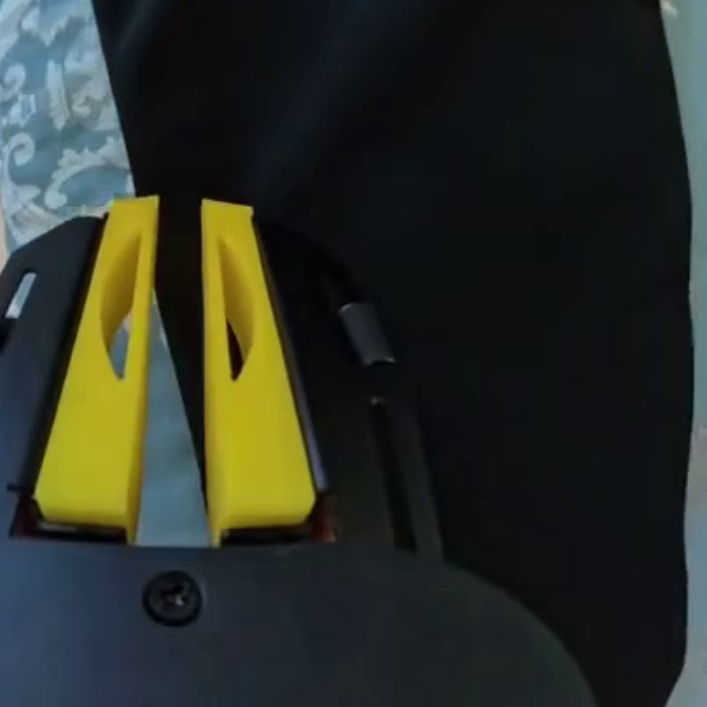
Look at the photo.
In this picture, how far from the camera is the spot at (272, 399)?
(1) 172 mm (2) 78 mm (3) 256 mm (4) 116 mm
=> (2) 78 mm
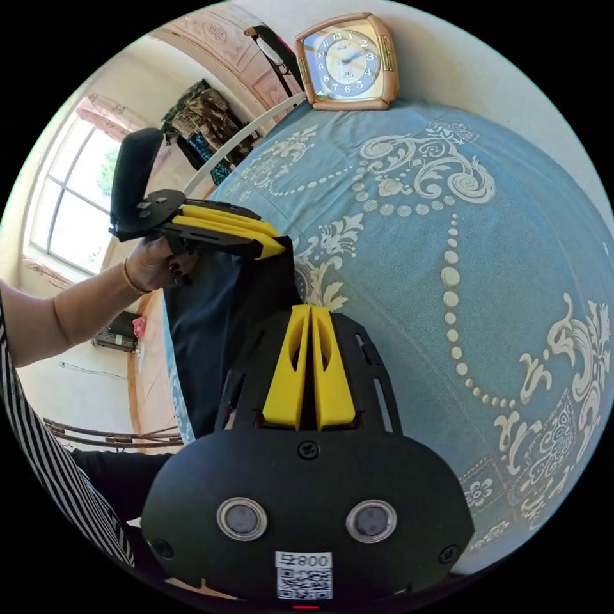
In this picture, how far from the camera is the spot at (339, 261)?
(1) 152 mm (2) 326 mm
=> (1) 152 mm
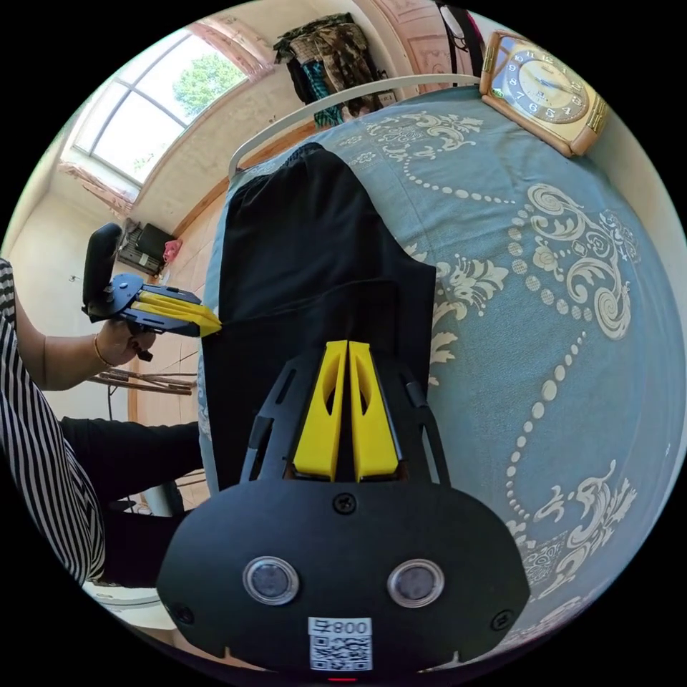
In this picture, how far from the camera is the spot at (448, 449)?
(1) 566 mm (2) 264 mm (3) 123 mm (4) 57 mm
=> (3) 123 mm
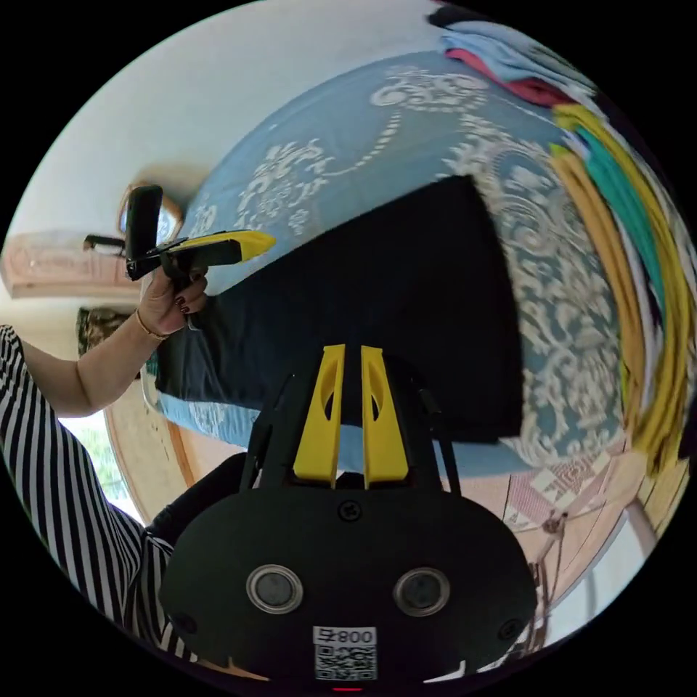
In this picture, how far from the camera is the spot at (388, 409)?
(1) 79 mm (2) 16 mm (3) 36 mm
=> (1) 79 mm
